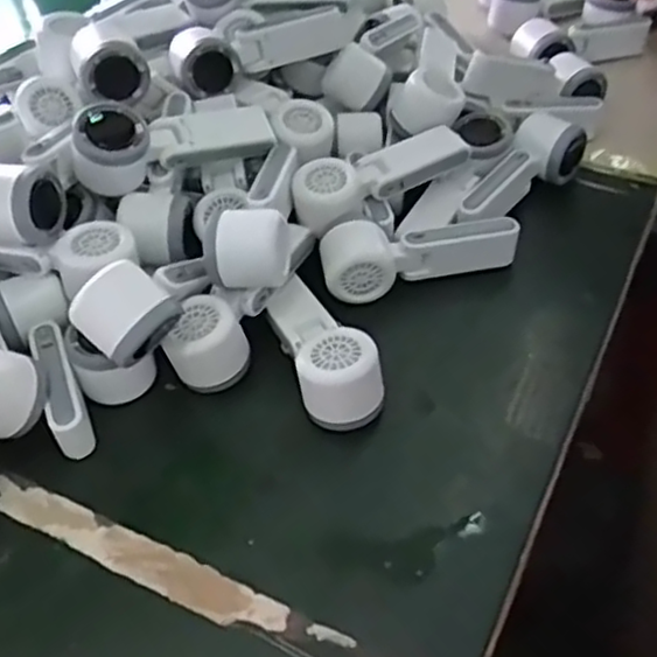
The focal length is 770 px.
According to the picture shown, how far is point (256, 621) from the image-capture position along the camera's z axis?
18.32 inches

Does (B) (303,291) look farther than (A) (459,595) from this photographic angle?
Yes

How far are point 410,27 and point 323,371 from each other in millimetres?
449

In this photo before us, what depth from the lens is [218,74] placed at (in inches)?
28.35

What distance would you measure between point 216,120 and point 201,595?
15.87 inches

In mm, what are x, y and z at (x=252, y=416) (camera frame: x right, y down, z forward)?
(-57, 65, 578)

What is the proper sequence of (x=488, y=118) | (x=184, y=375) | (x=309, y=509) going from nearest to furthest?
(x=309, y=509) → (x=184, y=375) → (x=488, y=118)

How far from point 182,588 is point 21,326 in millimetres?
241

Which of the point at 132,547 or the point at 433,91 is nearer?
the point at 132,547

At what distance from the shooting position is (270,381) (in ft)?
1.946

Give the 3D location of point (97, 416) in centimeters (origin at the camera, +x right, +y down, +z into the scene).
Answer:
(-17.2, 6.5, 58.0)

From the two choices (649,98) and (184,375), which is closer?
(184,375)

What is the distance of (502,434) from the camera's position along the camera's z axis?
0.548 m

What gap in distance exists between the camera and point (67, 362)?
0.561m

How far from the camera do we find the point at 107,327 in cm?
52.1

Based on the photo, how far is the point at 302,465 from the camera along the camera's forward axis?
1.783 feet

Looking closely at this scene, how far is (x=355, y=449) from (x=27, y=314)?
0.882ft

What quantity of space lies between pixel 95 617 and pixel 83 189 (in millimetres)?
339

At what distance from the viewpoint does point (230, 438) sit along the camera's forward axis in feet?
1.858

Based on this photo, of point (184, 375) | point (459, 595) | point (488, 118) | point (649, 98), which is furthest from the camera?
point (649, 98)

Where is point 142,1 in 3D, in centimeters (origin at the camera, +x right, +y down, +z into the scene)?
(-19.9, -35.1, 82.4)

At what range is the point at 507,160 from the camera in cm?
68.5

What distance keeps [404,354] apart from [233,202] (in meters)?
0.194
